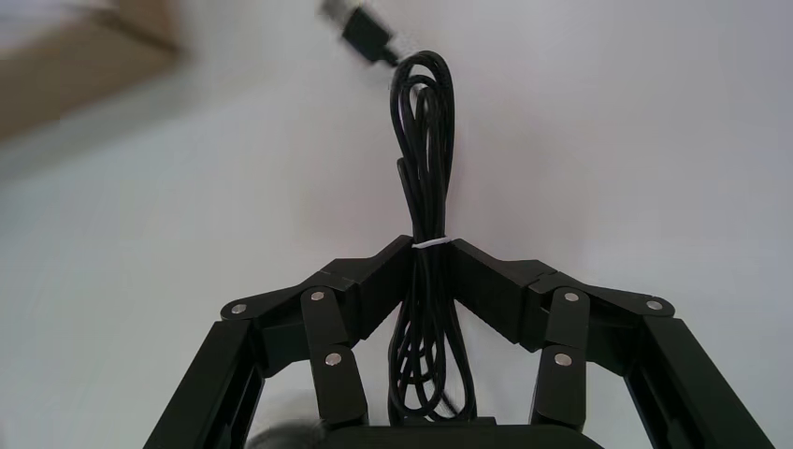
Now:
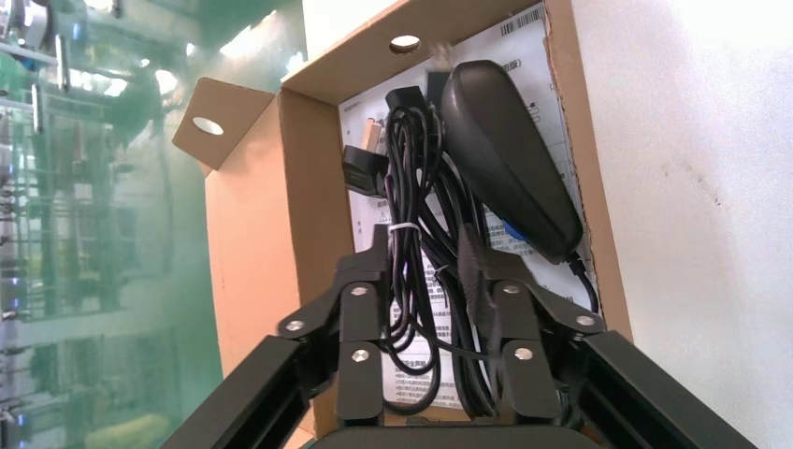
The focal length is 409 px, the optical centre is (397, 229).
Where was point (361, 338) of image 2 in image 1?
on the gripper
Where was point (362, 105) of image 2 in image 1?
out of view
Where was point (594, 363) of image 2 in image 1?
on the gripper
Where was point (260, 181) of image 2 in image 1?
out of view
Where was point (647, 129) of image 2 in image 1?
out of view
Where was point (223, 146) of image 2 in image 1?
out of view
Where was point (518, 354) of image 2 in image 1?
on the gripper
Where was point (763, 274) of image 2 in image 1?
out of view
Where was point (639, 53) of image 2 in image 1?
out of view
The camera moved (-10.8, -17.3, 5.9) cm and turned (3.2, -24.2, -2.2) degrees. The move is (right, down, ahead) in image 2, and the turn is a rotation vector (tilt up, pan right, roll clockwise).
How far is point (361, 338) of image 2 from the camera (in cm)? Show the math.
Match in image 1: it moves with the camera, so can't triangulate
Depth: about 10.2 cm
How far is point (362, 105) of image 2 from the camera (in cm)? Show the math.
Match in image 1: out of view, so can't triangulate
Depth: about 31.5 cm
